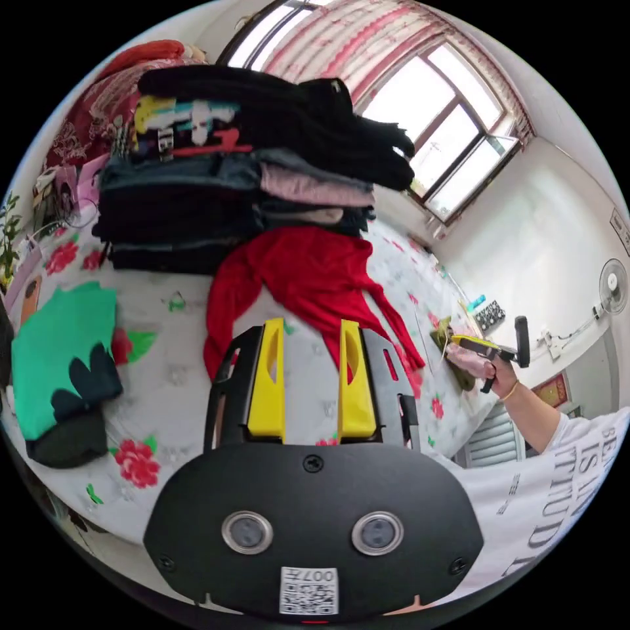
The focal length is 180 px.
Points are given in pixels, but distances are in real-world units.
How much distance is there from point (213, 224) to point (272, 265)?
0.164 m

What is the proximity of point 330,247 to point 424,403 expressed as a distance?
53.2 centimetres

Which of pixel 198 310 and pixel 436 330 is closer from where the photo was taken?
pixel 198 310

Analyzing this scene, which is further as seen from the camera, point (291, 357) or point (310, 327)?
point (310, 327)

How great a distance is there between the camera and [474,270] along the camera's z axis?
1.453m

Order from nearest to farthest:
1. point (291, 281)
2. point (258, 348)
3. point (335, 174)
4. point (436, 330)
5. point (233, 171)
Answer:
point (258, 348) → point (233, 171) → point (335, 174) → point (291, 281) → point (436, 330)

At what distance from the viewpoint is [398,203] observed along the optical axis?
1.461 metres

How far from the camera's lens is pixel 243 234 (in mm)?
378

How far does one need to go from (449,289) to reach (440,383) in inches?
49.74

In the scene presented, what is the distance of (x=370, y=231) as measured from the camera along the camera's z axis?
1096 mm

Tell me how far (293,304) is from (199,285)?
8.46 inches

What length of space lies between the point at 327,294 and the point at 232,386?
0.428 metres

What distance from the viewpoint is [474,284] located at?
1.471 m

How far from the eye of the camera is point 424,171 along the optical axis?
53.98 inches

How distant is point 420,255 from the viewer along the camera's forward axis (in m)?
1.515

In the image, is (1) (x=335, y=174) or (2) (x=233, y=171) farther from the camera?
(1) (x=335, y=174)

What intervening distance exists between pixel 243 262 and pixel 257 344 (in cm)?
35.7

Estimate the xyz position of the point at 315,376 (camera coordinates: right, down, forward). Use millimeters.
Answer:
(-4, 112, 360)

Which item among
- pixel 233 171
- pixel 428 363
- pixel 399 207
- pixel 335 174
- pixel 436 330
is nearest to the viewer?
pixel 233 171

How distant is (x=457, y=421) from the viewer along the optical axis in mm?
490

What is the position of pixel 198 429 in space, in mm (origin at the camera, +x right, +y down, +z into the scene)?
(-177, 162, 211)

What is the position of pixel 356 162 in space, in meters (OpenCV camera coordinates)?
(0.079, -0.317, 0.285)

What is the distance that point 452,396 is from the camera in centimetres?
55.3
